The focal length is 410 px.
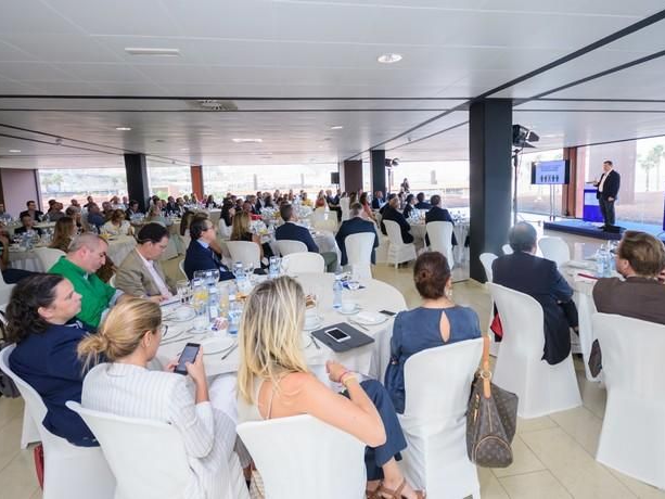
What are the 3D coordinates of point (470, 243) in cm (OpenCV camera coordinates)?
(220, -10, 650)

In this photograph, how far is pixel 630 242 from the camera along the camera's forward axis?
2.27 meters

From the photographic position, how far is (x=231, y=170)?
80.6ft

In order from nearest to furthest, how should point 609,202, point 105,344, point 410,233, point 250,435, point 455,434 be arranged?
point 250,435 → point 105,344 → point 455,434 → point 410,233 → point 609,202

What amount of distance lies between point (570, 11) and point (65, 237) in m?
6.20

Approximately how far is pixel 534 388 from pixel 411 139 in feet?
31.0

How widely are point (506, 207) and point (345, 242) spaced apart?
8.05ft

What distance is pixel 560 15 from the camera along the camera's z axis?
9.64 ft

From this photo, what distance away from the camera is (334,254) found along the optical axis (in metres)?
6.06

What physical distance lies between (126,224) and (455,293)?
6.60 meters

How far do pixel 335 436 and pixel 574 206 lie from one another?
16.5 meters

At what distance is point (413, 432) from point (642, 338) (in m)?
1.23

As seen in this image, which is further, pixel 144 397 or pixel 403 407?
pixel 403 407

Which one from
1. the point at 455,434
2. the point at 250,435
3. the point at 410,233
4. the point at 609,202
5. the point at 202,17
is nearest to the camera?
the point at 250,435

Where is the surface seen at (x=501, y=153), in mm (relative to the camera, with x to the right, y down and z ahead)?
(2433, -1381, 5834)

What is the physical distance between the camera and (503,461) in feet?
5.58

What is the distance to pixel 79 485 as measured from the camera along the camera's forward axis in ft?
6.05

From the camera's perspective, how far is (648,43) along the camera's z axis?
3.63 meters

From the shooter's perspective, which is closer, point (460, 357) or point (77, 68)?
point (460, 357)

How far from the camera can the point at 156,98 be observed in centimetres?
515

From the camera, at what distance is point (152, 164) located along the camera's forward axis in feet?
58.0

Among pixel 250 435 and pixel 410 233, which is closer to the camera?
pixel 250 435

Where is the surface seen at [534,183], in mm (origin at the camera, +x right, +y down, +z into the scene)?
(6764, -2201, 13598)
